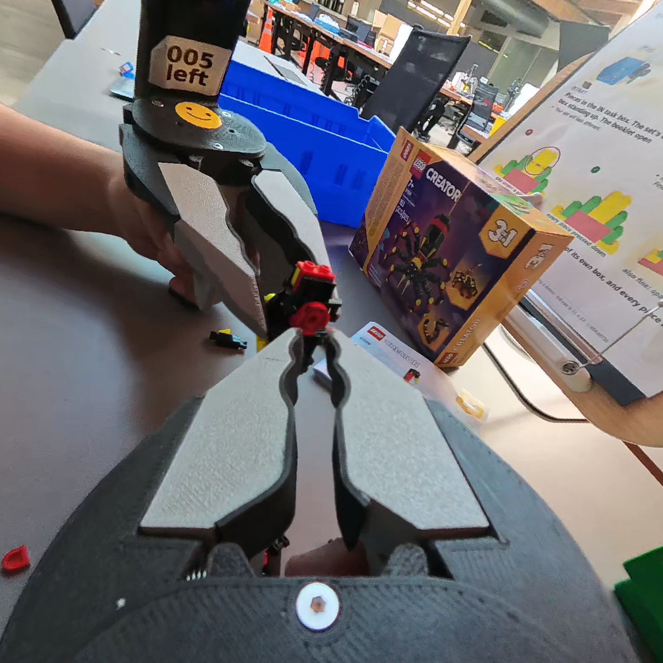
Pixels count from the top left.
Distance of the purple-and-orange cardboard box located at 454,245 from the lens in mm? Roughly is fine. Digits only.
308
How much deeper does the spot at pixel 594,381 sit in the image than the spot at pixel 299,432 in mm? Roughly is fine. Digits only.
51
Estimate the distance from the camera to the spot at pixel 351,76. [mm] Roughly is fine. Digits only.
4457
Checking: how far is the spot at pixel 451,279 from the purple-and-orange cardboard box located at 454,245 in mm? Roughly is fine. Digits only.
28
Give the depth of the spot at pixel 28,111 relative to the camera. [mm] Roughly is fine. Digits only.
418
